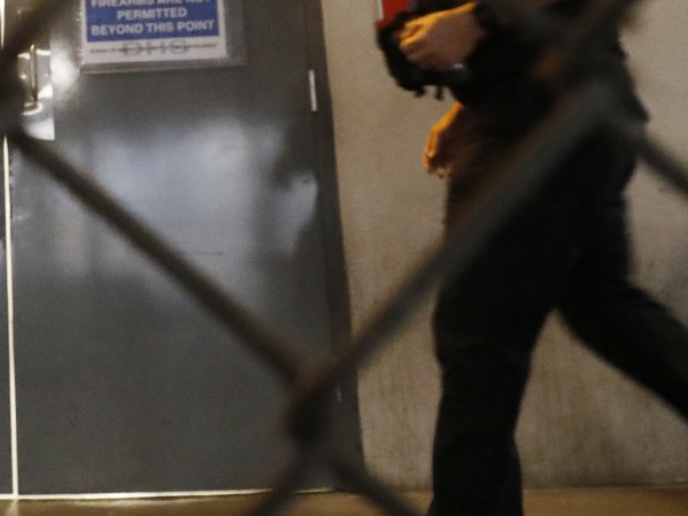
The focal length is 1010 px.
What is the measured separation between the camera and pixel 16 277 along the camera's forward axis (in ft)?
8.85

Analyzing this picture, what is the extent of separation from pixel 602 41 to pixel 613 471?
252 centimetres

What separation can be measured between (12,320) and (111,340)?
28 centimetres

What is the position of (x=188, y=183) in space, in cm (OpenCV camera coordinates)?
(-43, -21, 275)

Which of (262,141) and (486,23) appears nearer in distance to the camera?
(486,23)

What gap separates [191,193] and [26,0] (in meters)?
0.74

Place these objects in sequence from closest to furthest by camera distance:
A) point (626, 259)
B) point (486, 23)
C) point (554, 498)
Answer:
point (486, 23)
point (626, 259)
point (554, 498)

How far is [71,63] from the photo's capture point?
276 centimetres

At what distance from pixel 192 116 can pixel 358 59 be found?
1.62 feet

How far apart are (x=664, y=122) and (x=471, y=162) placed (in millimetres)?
1342

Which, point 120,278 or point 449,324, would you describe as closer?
point 449,324

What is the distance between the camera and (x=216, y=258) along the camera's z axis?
2.74 meters

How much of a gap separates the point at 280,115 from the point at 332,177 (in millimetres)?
226

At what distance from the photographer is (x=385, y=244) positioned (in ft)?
9.15

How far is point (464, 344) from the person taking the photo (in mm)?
1709

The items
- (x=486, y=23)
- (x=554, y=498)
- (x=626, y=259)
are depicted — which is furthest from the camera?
(x=554, y=498)

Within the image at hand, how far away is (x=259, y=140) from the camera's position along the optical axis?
2780 millimetres

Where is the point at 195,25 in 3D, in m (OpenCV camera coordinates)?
(-0.42, -0.66, 2.80)

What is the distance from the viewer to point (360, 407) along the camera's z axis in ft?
9.03

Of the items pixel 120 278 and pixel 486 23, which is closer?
pixel 486 23

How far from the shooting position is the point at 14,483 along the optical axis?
8.68 feet

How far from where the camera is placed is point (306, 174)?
9.15ft

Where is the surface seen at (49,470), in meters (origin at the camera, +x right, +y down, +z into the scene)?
(-0.78, 0.56, 2.65)
